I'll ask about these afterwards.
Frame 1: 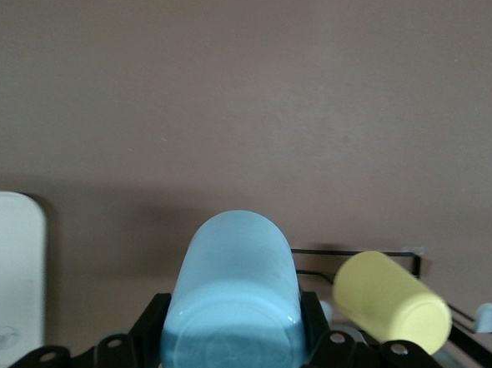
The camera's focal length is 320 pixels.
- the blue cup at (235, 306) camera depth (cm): 12.1
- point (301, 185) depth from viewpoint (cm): 39.9
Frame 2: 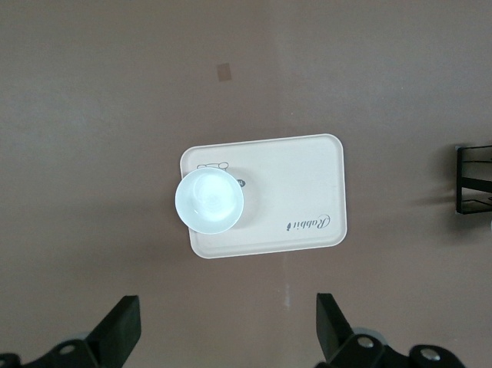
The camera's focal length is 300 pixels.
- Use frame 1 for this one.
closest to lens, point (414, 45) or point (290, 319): point (290, 319)
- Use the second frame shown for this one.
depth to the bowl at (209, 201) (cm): 56.0
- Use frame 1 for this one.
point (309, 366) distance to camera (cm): 9.0
